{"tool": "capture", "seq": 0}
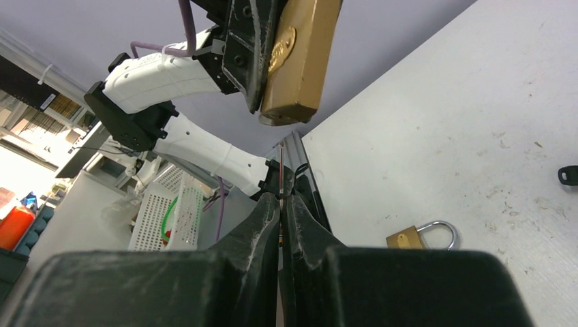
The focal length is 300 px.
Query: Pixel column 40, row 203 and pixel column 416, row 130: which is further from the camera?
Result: pixel column 40, row 203
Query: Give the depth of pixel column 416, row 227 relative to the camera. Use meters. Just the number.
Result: 0.47
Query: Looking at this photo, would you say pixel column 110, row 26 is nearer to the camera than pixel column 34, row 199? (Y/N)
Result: Y
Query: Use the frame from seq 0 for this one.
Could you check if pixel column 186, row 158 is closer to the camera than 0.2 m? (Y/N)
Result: N
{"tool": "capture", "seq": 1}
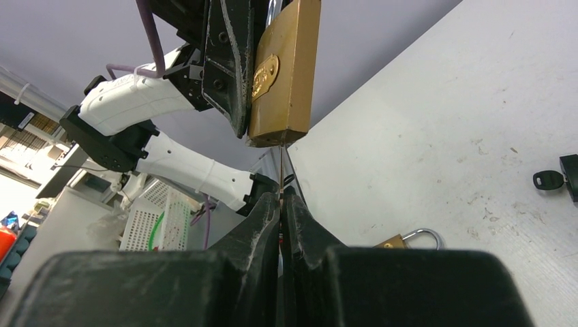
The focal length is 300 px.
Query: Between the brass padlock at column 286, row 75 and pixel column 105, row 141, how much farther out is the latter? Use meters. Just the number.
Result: 0.32
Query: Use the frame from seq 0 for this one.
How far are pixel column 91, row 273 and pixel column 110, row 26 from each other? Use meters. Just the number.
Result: 0.75
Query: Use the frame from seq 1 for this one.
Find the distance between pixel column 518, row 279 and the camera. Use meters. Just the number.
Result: 0.35
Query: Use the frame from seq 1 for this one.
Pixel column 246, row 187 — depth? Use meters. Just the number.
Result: 0.55
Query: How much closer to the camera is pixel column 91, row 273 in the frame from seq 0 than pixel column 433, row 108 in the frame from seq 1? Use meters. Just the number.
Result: 0.54
